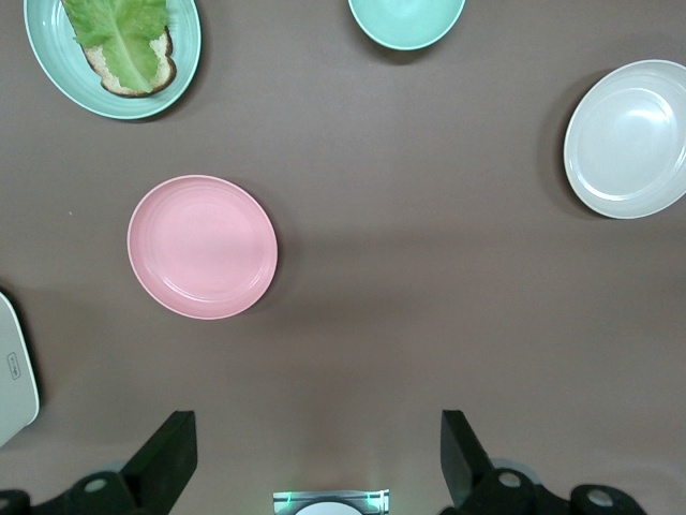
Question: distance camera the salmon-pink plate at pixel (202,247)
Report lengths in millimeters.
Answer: 572 mm

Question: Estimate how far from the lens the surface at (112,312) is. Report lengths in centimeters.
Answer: 59.6 cm

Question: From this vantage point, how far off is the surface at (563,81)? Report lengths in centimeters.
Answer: 52.9 cm

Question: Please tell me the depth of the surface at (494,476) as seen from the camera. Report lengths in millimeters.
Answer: 106 mm

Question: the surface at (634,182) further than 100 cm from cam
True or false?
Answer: false

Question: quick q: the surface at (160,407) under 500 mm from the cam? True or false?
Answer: false

